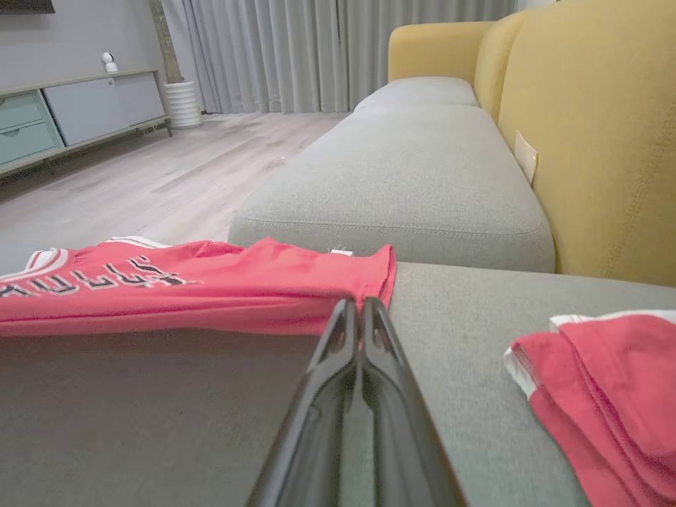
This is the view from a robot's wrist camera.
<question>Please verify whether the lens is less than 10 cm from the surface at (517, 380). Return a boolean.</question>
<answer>false</answer>
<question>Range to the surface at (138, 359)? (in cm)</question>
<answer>Somewhere near 25.5 cm.</answer>
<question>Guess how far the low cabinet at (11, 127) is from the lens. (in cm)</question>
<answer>That's 182.9 cm.</answer>
